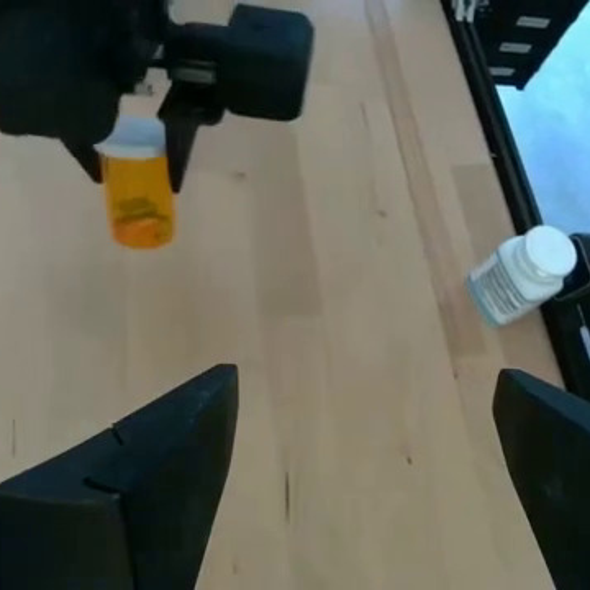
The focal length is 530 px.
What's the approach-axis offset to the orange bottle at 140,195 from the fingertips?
211 millimeters
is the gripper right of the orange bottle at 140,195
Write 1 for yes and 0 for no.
1
